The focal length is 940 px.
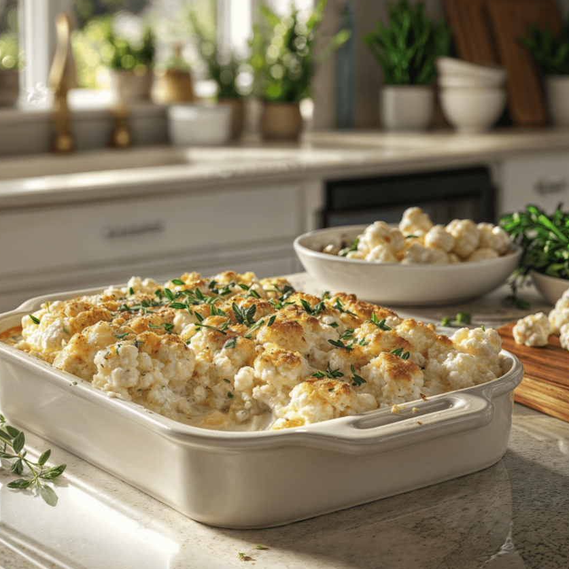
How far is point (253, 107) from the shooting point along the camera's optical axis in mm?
3627

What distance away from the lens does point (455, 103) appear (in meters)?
3.51

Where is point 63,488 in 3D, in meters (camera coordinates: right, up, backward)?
(-0.18, -0.17, -0.77)

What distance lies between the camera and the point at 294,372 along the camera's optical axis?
75 cm

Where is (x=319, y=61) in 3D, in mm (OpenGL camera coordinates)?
(125, 807, -3420)

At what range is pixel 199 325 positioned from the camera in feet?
2.72

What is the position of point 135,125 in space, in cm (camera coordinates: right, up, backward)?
(-52, 55, -326)

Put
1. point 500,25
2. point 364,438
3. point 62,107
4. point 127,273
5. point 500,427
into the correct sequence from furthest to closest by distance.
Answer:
point 500,25
point 62,107
point 127,273
point 500,427
point 364,438

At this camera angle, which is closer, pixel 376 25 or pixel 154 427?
pixel 154 427

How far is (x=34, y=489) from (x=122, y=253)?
5.54 ft

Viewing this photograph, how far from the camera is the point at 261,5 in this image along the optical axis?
3.28m

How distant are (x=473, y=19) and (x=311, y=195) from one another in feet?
4.61

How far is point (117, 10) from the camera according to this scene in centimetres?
329

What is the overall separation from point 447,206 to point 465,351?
223 centimetres

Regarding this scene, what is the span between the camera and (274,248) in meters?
2.68

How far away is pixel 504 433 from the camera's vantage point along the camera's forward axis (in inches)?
31.9

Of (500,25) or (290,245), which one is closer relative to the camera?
(290,245)

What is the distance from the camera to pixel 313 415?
699 millimetres

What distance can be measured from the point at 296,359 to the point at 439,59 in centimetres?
296

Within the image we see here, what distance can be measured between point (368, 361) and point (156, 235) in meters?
1.74

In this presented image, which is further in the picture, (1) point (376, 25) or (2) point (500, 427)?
(1) point (376, 25)

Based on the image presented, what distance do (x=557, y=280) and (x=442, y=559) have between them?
28.0 inches

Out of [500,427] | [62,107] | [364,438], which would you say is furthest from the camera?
[62,107]
